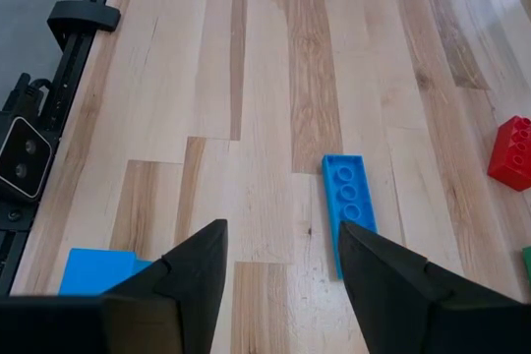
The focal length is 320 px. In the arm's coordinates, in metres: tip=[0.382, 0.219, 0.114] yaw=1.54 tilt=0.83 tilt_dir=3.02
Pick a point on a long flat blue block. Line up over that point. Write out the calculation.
Long flat blue block: at (348, 208)
Going straight down, the gripper lands at: (250, 286)
Gap right in the image: about 0.073 m
Gap up in the image: about 0.056 m
Image right, in the arm's axes = (cos(yaw), sin(yaw)) = (cos(1.54), sin(1.54)) = (0.031, 1.000)
Image up, in the arm's axes = (-sin(yaw), cos(yaw)) = (-1.000, 0.031)
Move = gap right * image right + gap up * image up = 0.073 * (0.031, 1.000) + 0.056 * (-1.000, 0.031) = (-0.054, 0.075) m
Goal = tip + move = (0.382, 0.219) + (-0.054, 0.075) = (0.328, 0.294) m
Distance to move = sqrt((-0.054)^2 + 0.075^2) = 0.092 m
Lined up before the move (within 0.02 m)? 0.092 >= 0.02, so no
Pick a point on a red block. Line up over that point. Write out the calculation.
Red block: at (518, 150)
Going straight down, the gripper lands at: (250, 286)
Gap right in the image: about 0.235 m
Gap up in the image: about 0.115 m
Image right, in the arm's axes = (cos(yaw), sin(yaw)) = (cos(1.54), sin(1.54)) = (0.031, 1.000)
Image up, in the arm's axes = (-sin(yaw), cos(yaw)) = (-1.000, 0.031)
Move = gap right * image right + gap up * image up = 0.235 * (0.031, 1.000) + 0.115 * (-1.000, 0.031) = (-0.108, 0.239) m
Goal = tip + move = (0.382, 0.219) + (-0.108, 0.239) = (0.274, 0.458) m
Distance to move = sqrt((-0.108)^2 + 0.239^2) = 0.262 m
Lined up before the move (within 0.02 m)? 0.262 >= 0.02, so no
